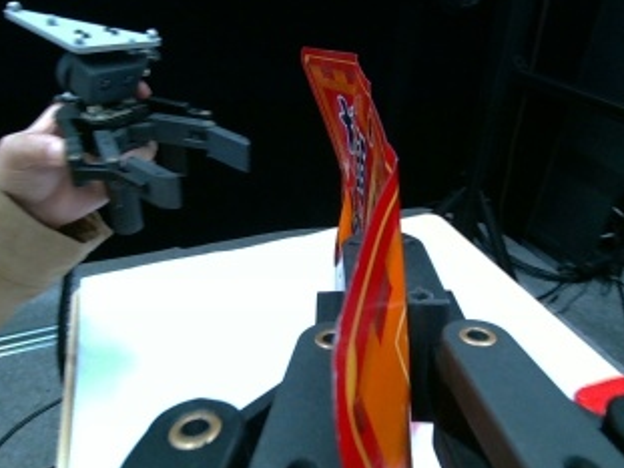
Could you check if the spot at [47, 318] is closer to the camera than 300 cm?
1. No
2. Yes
2.
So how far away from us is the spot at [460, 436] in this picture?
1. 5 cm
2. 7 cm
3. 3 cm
2.
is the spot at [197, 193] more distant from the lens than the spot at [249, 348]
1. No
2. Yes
2.
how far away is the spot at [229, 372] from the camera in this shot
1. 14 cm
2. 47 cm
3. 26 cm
2.
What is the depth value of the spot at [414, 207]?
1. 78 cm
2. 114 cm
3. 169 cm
3.
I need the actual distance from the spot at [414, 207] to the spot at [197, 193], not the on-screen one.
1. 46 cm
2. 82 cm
2.
